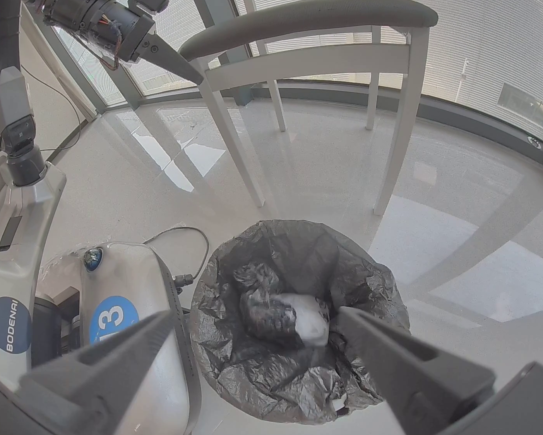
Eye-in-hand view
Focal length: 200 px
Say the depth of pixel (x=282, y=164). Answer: 66.0 cm
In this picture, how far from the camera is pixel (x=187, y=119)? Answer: 105.7 cm
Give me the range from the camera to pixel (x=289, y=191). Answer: 59.3 cm
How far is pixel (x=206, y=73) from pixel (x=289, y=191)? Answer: 38.8 cm
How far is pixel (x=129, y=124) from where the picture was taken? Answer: 135.3 cm
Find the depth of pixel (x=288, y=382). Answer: 17.4 cm
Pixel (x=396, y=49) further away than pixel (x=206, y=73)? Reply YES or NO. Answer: NO
